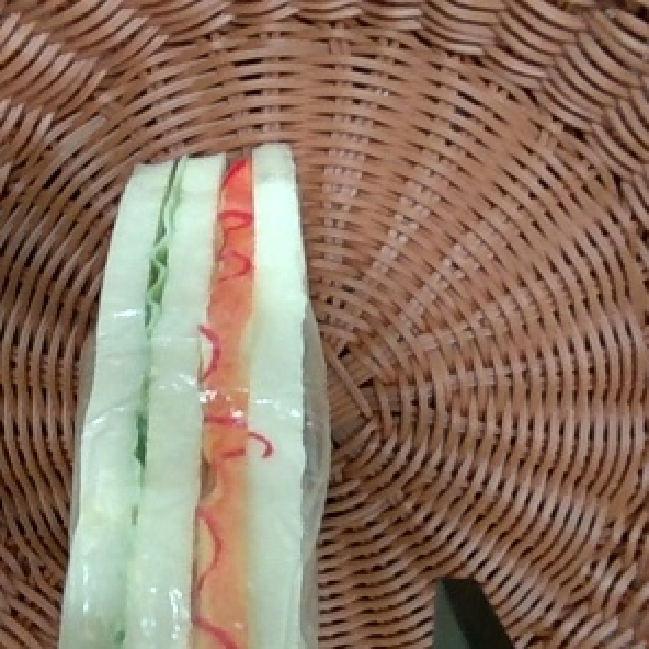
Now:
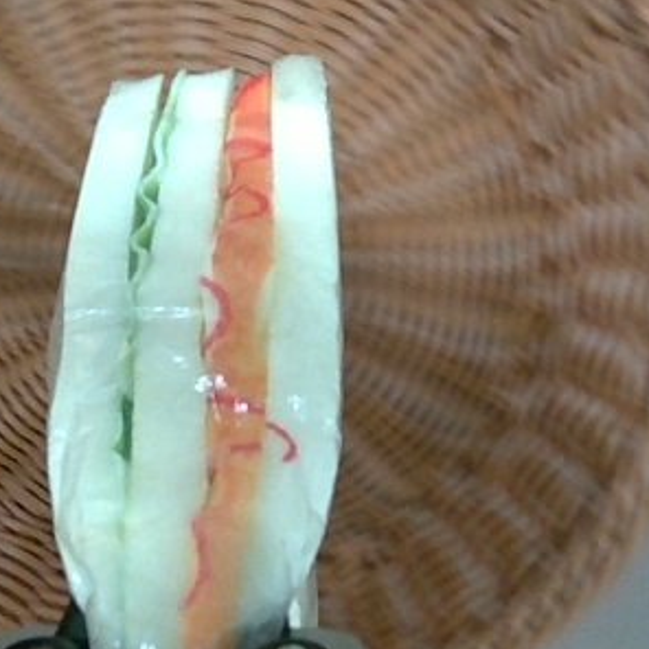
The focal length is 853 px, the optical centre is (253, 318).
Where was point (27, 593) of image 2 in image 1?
out of view
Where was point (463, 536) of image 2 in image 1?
out of view
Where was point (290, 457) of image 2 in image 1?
moved
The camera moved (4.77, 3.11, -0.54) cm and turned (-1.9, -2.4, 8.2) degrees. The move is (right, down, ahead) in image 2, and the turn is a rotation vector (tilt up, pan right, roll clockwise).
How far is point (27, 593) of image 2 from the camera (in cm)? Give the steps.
Match in image 1: out of view, so can't triangulate
Estimated depth: about 27.8 cm
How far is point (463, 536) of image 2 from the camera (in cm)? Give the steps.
Match in image 1: out of view, so can't triangulate
Estimated depth: about 26.4 cm
